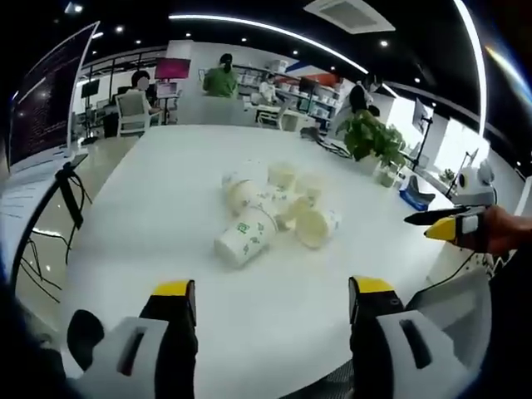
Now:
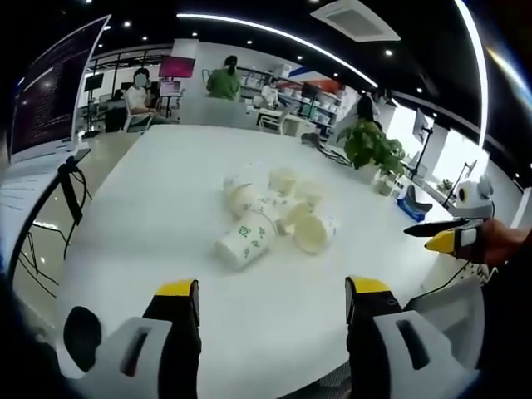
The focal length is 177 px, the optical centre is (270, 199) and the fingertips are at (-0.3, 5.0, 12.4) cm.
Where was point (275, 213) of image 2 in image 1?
[274, 208]
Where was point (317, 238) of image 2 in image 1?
[318, 232]
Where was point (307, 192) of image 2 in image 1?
[307, 186]
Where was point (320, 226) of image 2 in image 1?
[321, 220]
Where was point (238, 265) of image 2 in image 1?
[237, 263]
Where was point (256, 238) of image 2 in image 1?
[256, 234]
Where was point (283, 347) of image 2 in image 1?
[284, 345]
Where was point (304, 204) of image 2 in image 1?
[305, 199]
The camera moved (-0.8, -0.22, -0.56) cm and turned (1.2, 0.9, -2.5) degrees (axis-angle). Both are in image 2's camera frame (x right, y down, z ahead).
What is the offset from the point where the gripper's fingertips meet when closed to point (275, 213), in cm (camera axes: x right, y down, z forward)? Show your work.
In image 1: (274, 208)
Lens distortion: small
With the camera's turn undone = (274, 208) rotated by (-1.2, -0.9, 2.5) degrees = (271, 212)
Disparity in x = 271 − 275 = -4 px, too small to triangulate
Depth ≈ 31.6 cm
Right of the camera = (x − centre x) × depth ÷ focal length = (275 − 270) × 31.6 ÷ 177 = 0.9 cm
Down from the camera = (y − centre y) × depth ÷ focal length = (213 − 199) × 31.6 ÷ 177 = 2.5 cm
Offset = (right, down, depth) − fingertips = (0.9, 2.5, 31.6) − (-0.3, 5.0, 12.4) = (1.2, -2.5, 19.2) cm
Would the fingertips close on that exact spot? no
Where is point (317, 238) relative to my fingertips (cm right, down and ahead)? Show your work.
In image 1: (318, 232)
Lens distortion: small
With the camera's turn undone = (318, 232) rotated by (-1.2, -0.9, 2.5) degrees = (314, 238)
Disparity in x = 314 − 317 = -3 px, too small to triangulate
Depth ≈ 31.0 cm
Right of the camera ≈ 8.5 cm
Down from the camera ≈ 7.2 cm
Offset = (right, down, depth) − fingertips = (8.5, 7.2, 31.0) − (-0.3, 5.0, 12.4) = (8.8, 2.2, 18.6) cm
Would the fingertips close on that exact spot? no
